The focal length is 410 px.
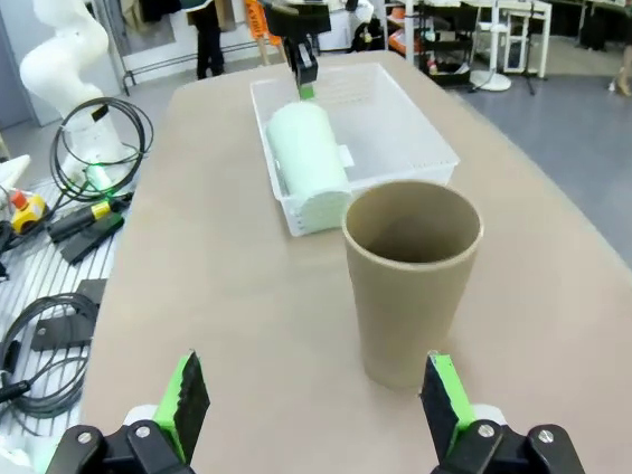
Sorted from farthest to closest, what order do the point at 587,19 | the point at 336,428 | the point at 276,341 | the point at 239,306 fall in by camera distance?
the point at 587,19, the point at 239,306, the point at 276,341, the point at 336,428

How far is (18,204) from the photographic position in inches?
30.19

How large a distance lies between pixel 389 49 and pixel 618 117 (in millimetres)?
1980

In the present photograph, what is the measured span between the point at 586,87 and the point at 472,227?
3.69 metres

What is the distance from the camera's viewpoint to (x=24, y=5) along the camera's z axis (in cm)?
280.4

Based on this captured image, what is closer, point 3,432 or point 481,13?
point 3,432

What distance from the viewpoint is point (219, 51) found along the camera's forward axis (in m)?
3.34

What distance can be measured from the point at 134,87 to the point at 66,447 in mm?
4502

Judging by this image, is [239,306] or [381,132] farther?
[381,132]

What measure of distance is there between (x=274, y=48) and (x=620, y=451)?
3976 mm

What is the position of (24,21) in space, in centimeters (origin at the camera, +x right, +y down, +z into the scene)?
(-294.8, -220.8, 291.0)

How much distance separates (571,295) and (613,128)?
9.303ft

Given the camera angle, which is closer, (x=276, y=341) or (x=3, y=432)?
(x=276, y=341)

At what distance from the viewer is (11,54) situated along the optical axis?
3077mm

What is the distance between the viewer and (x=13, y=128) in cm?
374.7

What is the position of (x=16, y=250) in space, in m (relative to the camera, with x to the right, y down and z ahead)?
(-0.707, 0.029, 0.772)

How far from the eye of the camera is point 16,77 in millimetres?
3297

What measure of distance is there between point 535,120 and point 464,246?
8.830 ft

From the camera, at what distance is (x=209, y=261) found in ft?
1.52

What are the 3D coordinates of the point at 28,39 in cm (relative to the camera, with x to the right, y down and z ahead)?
(-292.7, -204.1, 303.5)

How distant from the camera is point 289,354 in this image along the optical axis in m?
0.36

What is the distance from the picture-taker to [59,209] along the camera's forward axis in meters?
0.82

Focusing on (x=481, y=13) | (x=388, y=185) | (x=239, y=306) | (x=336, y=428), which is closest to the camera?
(x=388, y=185)
